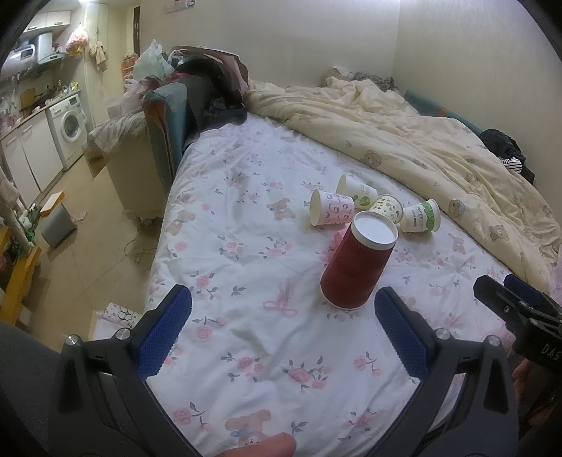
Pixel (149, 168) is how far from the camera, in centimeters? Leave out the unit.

70.5

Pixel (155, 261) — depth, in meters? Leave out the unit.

0.307

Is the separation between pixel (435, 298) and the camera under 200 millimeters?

no

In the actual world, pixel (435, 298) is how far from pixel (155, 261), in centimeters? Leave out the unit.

48.4

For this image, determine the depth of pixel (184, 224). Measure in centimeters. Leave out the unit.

35.5

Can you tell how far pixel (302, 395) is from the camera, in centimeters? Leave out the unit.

19.2

